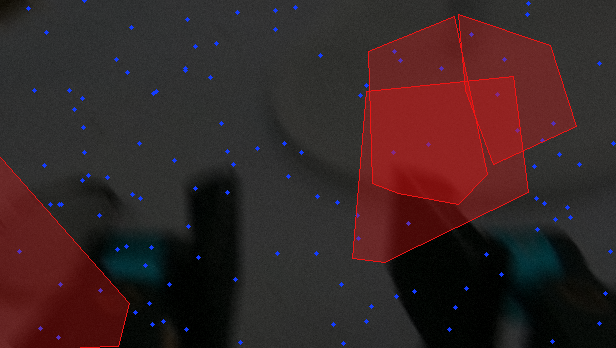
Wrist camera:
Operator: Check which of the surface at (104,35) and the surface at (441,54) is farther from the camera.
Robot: The surface at (104,35) is the more distant one.
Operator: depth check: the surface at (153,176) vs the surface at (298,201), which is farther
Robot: The farther one is the surface at (153,176).
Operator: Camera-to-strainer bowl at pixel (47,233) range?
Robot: It's about 24.5 cm away.
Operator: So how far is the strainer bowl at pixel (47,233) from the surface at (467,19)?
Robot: 23.2 cm
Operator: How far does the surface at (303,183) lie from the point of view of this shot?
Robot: Its depth is about 23.0 cm.
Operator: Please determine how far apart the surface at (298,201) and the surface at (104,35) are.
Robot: The distance is about 30.4 cm.
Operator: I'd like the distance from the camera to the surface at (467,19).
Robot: Its depth is about 24.7 cm.
